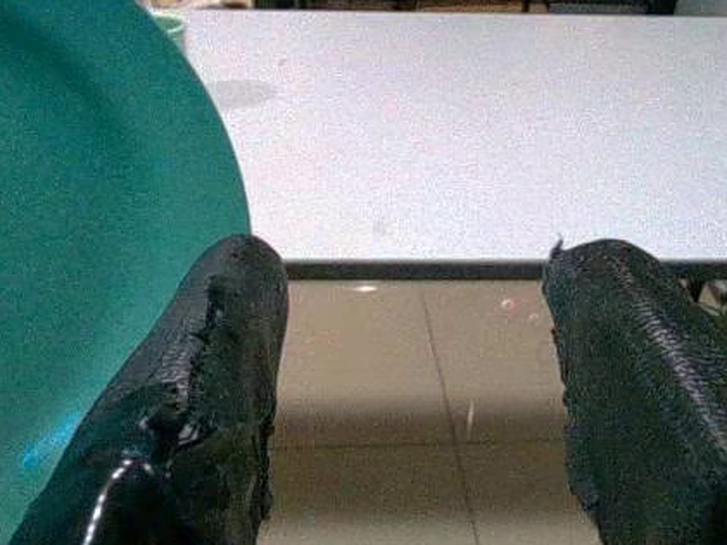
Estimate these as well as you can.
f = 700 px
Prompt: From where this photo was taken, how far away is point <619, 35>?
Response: ~35.4 inches

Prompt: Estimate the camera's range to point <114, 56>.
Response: ~7.0 inches

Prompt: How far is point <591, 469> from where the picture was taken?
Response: ~3.1 inches

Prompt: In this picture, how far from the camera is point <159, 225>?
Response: ~7.6 inches

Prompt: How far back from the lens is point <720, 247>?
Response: ~16.8 inches

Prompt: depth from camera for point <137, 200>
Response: ~7.6 inches

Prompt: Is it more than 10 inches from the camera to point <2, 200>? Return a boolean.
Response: false

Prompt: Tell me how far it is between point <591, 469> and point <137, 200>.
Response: ~5.9 inches

